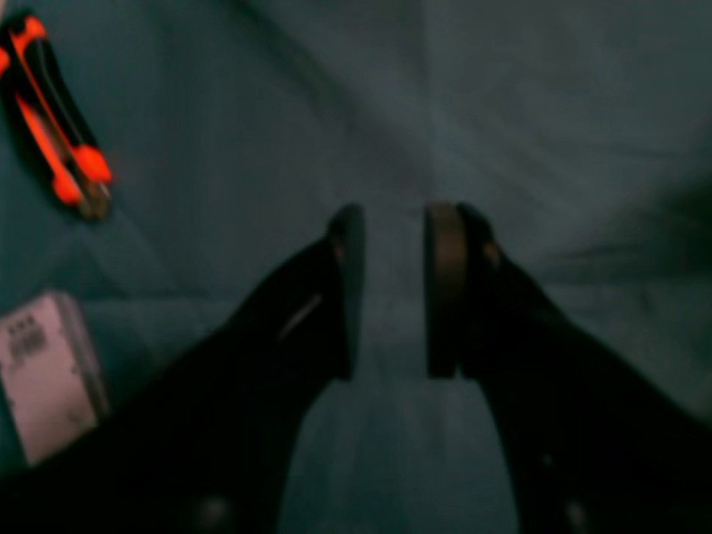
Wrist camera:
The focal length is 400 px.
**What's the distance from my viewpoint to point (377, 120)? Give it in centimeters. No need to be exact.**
22 centimeters

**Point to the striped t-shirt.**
no striped t-shirt in this image

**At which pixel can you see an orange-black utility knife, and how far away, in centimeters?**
(48, 133), 27 centimeters

